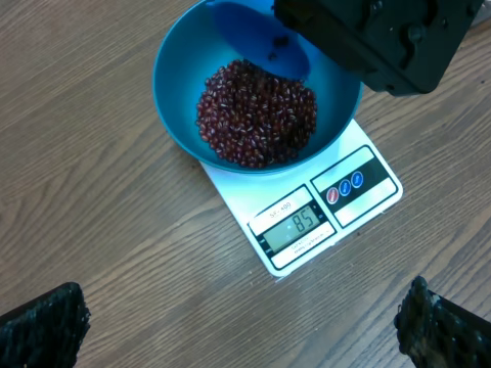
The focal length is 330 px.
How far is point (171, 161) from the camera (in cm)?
35.9
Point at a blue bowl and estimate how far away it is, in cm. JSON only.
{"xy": [196, 51], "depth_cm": 30.7}
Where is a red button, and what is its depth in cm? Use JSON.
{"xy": [332, 193], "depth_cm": 31.9}
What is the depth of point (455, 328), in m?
0.073
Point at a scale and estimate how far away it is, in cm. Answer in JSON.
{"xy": [301, 205], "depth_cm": 31.8}
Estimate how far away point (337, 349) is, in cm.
30.3
